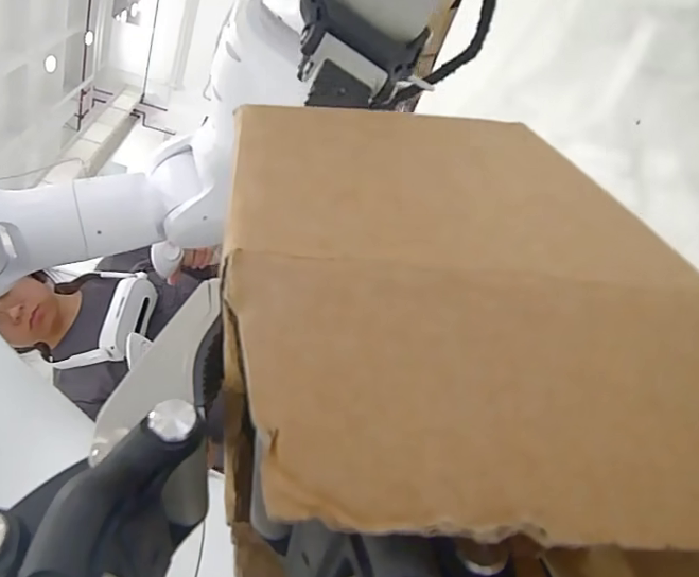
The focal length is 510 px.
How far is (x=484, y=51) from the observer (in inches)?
19.64

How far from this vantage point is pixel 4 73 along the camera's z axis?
4941 mm

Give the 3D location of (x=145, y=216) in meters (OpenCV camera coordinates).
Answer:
(-0.203, -0.073, 0.479)

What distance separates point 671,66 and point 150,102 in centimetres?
702.8

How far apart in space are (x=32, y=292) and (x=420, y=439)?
3.030 ft

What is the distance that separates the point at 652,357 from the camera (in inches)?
3.34

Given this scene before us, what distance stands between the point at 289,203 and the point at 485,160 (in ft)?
0.160

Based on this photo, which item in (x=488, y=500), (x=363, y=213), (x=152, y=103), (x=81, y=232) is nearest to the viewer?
(x=488, y=500)

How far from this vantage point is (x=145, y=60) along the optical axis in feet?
20.184

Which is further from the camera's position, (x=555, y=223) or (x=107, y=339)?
(x=107, y=339)

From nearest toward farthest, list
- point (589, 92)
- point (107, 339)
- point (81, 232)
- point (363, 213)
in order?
point (363, 213) → point (589, 92) → point (81, 232) → point (107, 339)

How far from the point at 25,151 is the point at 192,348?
6901mm

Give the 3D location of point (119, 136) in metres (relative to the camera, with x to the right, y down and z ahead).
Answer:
(-2.963, -1.991, 6.067)

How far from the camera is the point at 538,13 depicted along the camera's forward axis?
16.43 inches

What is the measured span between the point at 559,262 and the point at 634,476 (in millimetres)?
36

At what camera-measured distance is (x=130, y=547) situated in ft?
0.229

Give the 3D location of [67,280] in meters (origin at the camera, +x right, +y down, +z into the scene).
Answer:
(-0.534, -0.016, 0.881)

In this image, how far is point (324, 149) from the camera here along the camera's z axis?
11.3cm

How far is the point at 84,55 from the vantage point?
6.083m

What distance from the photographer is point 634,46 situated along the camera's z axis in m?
0.312

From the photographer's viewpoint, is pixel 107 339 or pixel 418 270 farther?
pixel 107 339

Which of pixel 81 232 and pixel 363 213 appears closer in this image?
pixel 363 213

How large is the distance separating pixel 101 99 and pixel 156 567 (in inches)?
288.94
